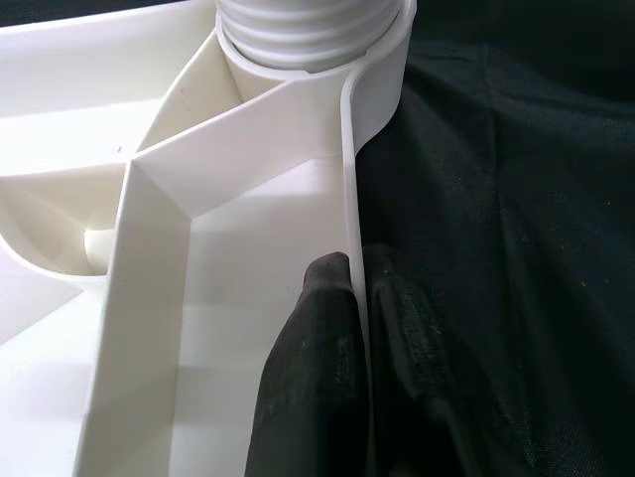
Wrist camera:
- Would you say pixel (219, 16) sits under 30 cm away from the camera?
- yes
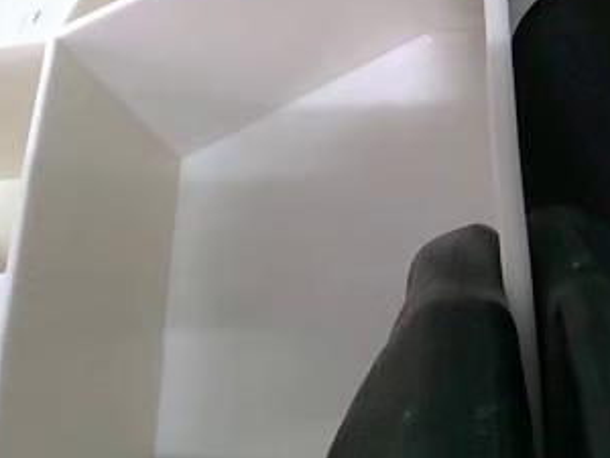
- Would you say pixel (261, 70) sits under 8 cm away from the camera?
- no
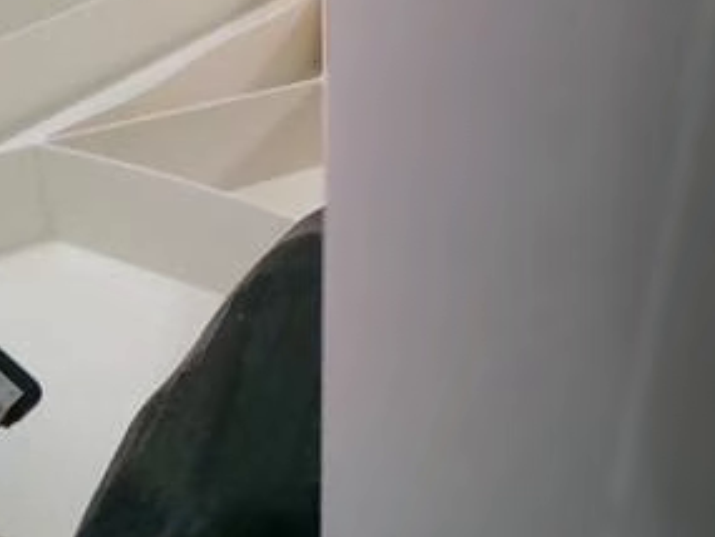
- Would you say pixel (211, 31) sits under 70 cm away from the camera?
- yes
